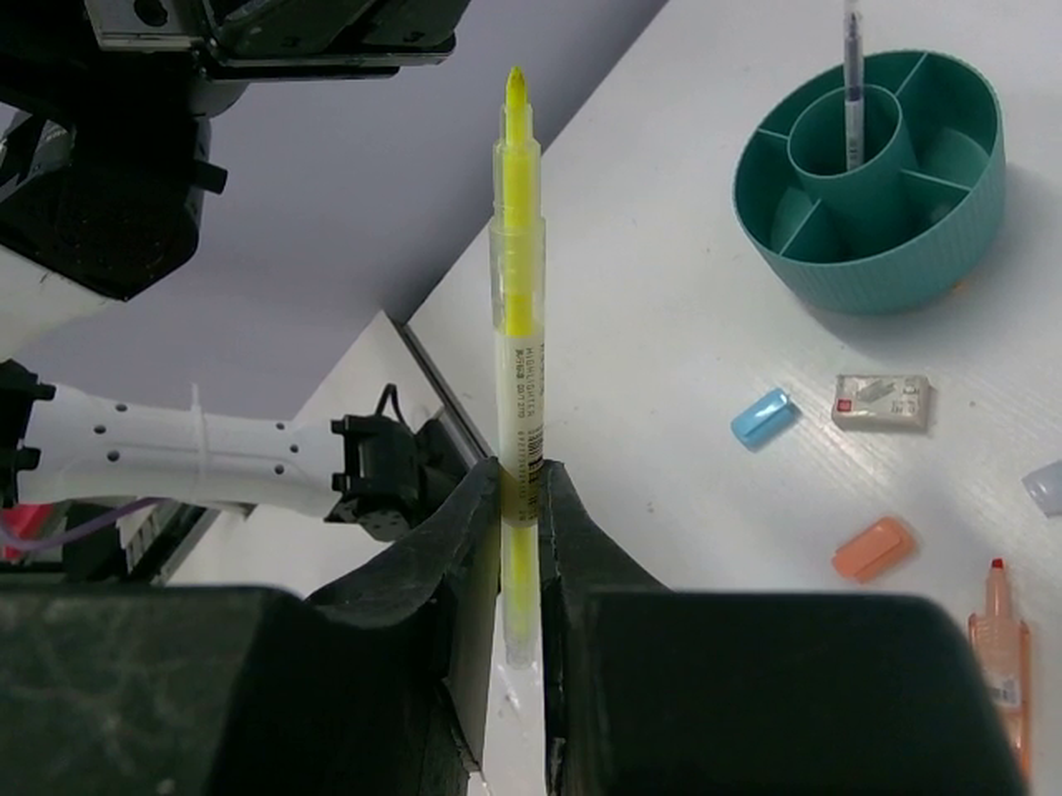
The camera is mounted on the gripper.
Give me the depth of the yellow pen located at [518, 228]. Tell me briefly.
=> The yellow pen located at [518, 228] sits about 4.3 in away.
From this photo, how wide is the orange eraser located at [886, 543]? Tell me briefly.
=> Something like 0.9 in.
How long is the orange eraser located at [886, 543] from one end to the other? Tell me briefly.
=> Approximately 1.8 in.
